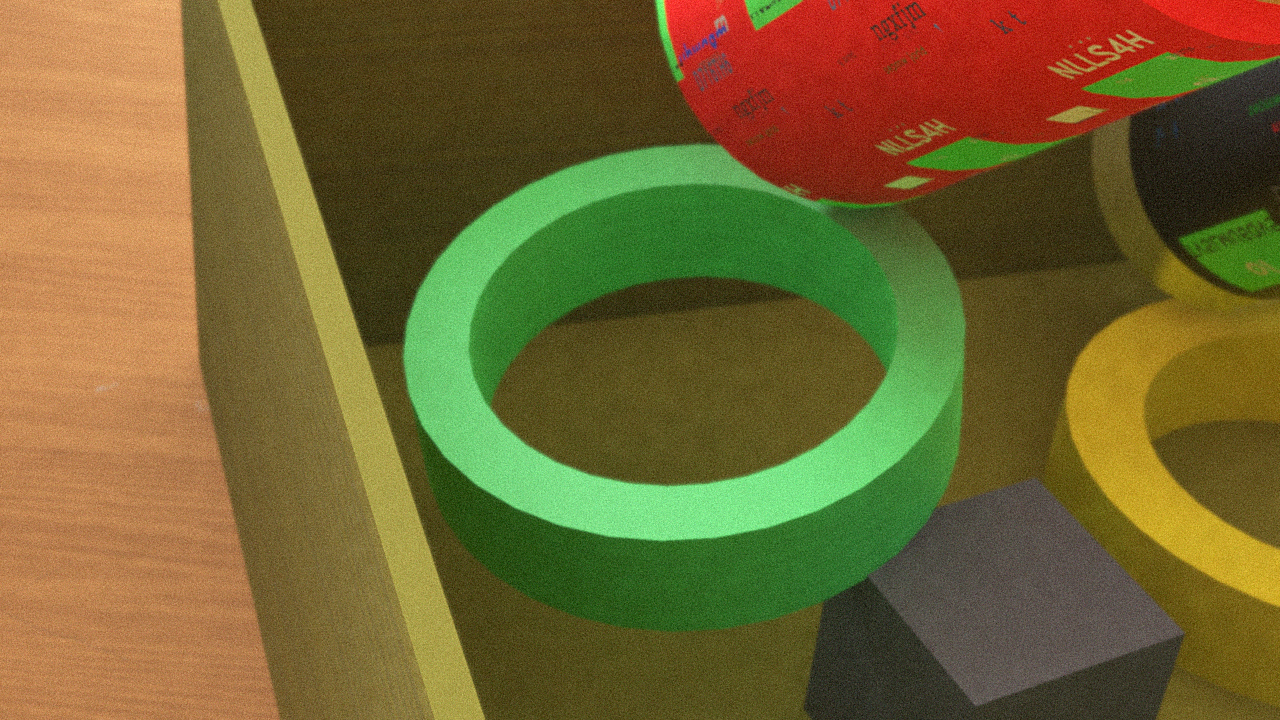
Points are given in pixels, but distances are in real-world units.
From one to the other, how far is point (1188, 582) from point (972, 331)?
0.108m

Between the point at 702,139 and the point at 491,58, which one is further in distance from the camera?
the point at 702,139

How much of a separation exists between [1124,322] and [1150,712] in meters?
0.118

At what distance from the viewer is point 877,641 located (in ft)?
1.191

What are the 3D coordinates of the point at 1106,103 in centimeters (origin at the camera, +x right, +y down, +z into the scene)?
(6.8, -3.7, 30.7)

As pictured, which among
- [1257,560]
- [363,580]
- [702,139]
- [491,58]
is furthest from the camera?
[702,139]

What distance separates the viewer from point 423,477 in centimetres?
43.7

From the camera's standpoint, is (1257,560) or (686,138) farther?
(686,138)

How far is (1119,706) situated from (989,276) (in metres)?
0.172

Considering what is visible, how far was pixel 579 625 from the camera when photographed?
0.406 m

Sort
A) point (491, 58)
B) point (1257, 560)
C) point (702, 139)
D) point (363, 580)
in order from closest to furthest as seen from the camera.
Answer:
point (363, 580) → point (1257, 560) → point (491, 58) → point (702, 139)

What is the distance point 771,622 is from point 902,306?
75 millimetres

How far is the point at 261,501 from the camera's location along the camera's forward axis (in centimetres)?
37.3

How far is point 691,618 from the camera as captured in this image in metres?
0.354

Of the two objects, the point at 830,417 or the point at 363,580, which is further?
the point at 830,417

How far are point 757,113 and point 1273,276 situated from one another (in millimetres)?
133

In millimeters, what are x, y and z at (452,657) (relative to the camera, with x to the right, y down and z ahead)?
(-21, 33, 235)

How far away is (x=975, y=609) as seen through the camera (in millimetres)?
357

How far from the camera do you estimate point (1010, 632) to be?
35.3cm

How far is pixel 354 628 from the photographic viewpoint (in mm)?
279

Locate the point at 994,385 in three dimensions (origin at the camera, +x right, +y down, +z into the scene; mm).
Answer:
(80, 6, 479)

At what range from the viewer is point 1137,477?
0.419 m
